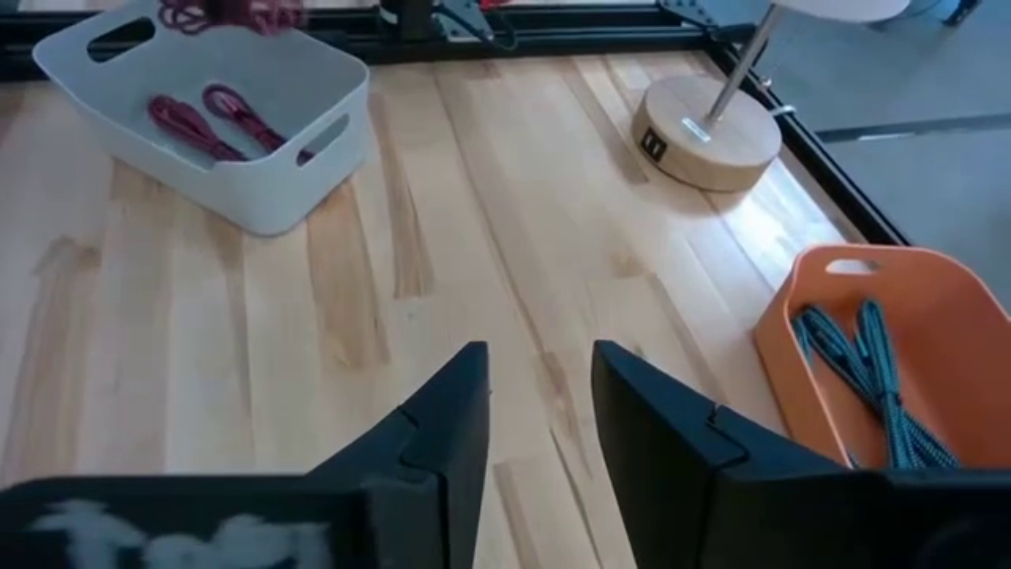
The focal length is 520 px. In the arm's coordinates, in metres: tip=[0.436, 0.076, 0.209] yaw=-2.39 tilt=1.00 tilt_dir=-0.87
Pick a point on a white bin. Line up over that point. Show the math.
White bin: at (300, 79)
Spot straight below the gripper: (487, 547)
Offset right in the image ≈ -0.166 m
Offset up in the image ≈ 0.334 m
Image right, in the arm's axes = (cos(yaw), sin(yaw)) = (cos(-2.39), sin(-2.39)) = (-0.731, -0.683)
Image up, in the arm's axes = (-sin(yaw), cos(yaw)) = (0.683, -0.731)
Move = offset right * image right + offset up * image up = -0.166 * (-0.731, -0.683) + 0.334 * (0.683, -0.731) = (0.349, -0.131) m
New position = tip + move = (0.436, 0.076) + (0.349, -0.131) = (0.785, -0.055) m
Distance to move = sqrt(0.349^2 + (-0.131)^2) = 0.373 m
Lined up before the move (within 0.02 m)? 0.373 >= 0.02, so no
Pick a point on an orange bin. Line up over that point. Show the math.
Orange bin: at (945, 318)
Spot straight below the gripper: (487, 547)
Offset right in the image ≈ 0.328 m
Offset up in the image ≈ 0.149 m
Image right, in the arm's axes = (cos(yaw), sin(yaw)) = (cos(-2.39), sin(-2.39)) = (-0.731, -0.683)
Image up, in the arm's axes = (-sin(yaw), cos(yaw)) = (0.683, -0.731)
Move = offset right * image right + offset up * image up = 0.328 * (-0.731, -0.683) + 0.149 * (0.683, -0.731) = (-0.138, -0.333) m
New position = tip + move = (0.436, 0.076) + (-0.138, -0.333) = (0.298, -0.257) m
Distance to move = sqrt((-0.138)^2 + (-0.333)^2) = 0.360 m
Lined up before the move (within 0.02 m)? 0.360 >= 0.02, so no
